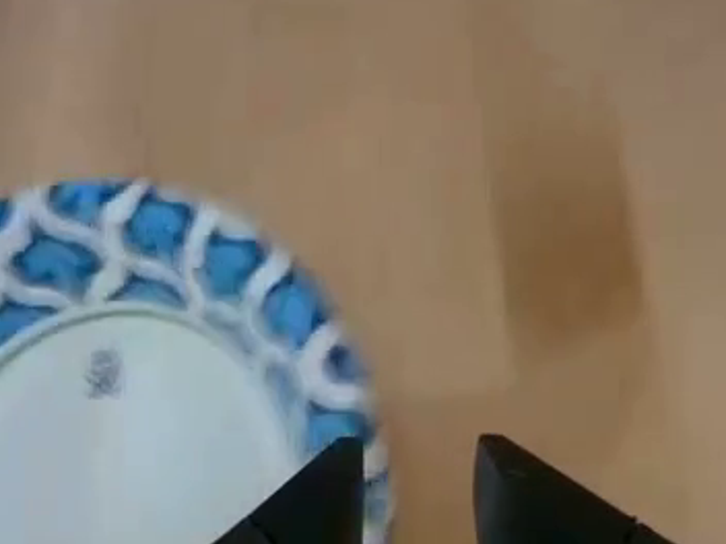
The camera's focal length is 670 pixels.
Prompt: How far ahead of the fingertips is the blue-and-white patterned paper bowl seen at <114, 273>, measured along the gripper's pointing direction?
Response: The blue-and-white patterned paper bowl seen at <114, 273>: 11.3 cm.

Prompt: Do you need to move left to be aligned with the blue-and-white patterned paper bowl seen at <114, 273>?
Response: Yes

